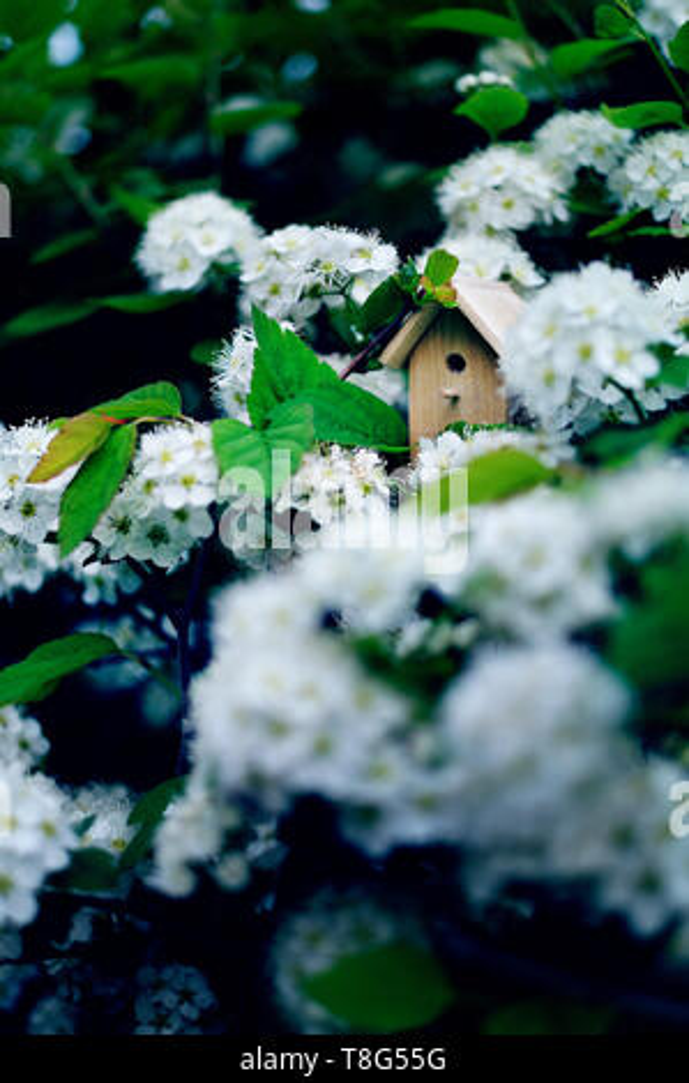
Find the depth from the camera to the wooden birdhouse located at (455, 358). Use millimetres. 426 mm
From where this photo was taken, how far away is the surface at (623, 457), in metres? 0.300 m
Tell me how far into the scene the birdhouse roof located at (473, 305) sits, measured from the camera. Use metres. 0.406 m
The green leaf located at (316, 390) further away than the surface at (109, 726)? no
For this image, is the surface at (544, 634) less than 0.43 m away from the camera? yes
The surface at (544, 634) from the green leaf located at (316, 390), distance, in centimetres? 12.9 cm
